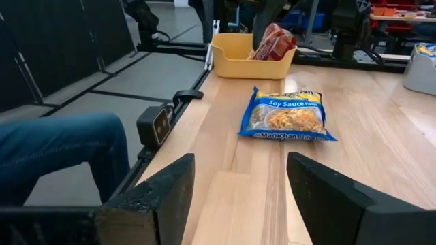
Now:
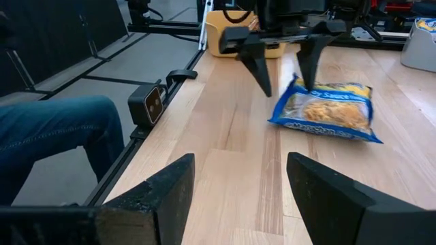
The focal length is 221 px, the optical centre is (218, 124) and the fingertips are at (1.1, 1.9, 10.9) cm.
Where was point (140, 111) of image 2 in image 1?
[148, 132]
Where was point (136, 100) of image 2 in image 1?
[145, 121]
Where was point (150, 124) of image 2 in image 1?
[157, 145]
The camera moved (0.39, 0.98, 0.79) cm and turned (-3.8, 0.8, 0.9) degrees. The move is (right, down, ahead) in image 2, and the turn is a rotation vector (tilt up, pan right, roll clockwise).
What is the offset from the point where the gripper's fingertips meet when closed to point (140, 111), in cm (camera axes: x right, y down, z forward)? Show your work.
Same point in image 1: (148, 132)
Lens distortion: small
Without the rotation = (148, 132) rotated by (3.8, -0.8, -0.9) degrees = (145, 118)
Parallax in y = 118 − 111 = 7 px, too small to triangulate
Estimated depth ≈ 29.8 cm
Right of the camera = (x − centre x) × depth ÷ focal length = (140 − 218) × 29.8 ÷ 221 = -10.5 cm
Down from the camera = (y − centre y) × depth ÷ focal length = (111 − 124) × 29.8 ÷ 221 = -1.8 cm
Offset = (right, down, depth) − fingertips = (-10.5, -1.8, 29.8) − (1.1, 1.9, 10.9) = (-11.6, -3.7, 18.9) cm
Would closing now pinch that exact spot? no
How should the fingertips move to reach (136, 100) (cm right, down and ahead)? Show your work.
Same point in image 1: (145, 121)
Lens distortion: small
Without the rotation = (145, 121) rotated by (3.8, -0.8, -0.9) degrees = (141, 107)
Parallax in y = 107 − 100 = 7 px, too small to triangulate
Estimated depth ≈ 29.2 cm
Right of the camera = (x − centre x) × depth ÷ focal length = (136 − 218) × 29.2 ÷ 221 = -10.8 cm
Down from the camera = (y − centre y) × depth ÷ focal length = (100 − 124) × 29.2 ÷ 221 = -3.2 cm
Offset = (right, down, depth) − fingertips = (-10.8, -3.2, 29.2) − (1.1, 1.9, 10.9) = (-11.9, -5.1, 18.3) cm
Would closing now pinch that exact spot? no
